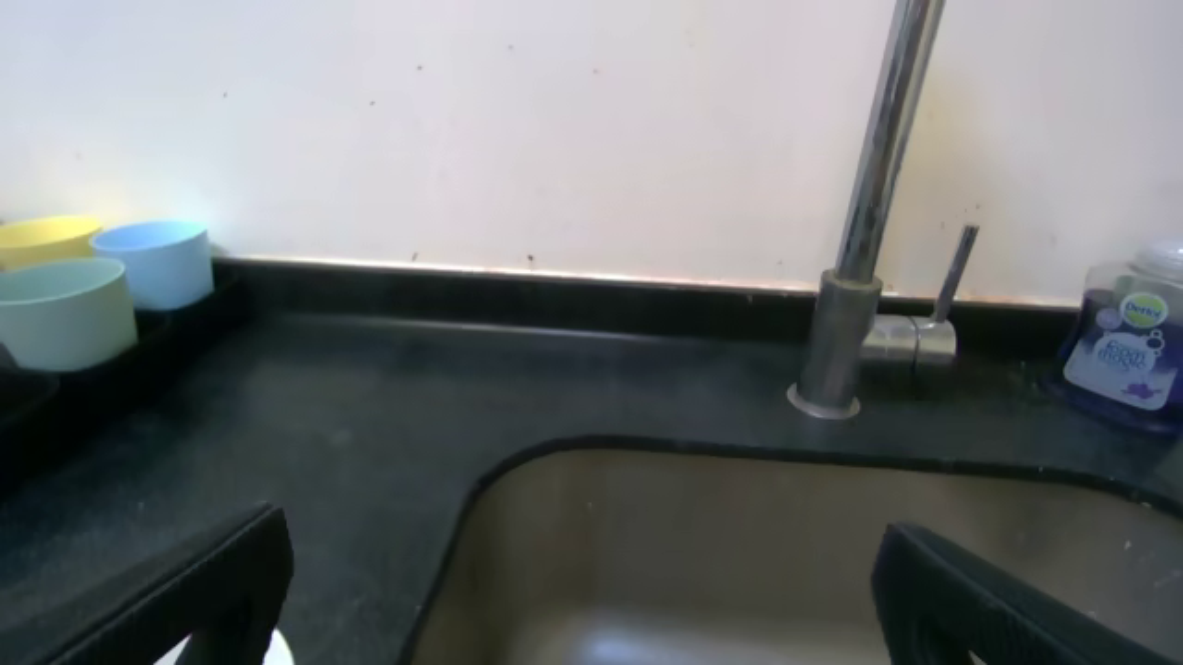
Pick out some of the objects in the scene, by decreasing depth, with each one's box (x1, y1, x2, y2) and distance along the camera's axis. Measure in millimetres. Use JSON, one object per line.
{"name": "yellow cup", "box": [0, 216, 102, 272], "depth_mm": 456}
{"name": "blue cup", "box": [91, 220, 213, 310], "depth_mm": 439}
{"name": "purple soap bottle", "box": [1048, 238, 1183, 436], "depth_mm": 401}
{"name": "silver metal faucet", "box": [787, 0, 978, 419], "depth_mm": 378}
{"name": "kitchen sink", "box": [409, 451, 1183, 665], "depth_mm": 375}
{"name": "light green cup", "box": [0, 259, 137, 371], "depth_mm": 359}
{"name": "black tray", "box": [0, 270, 251, 497], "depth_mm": 333}

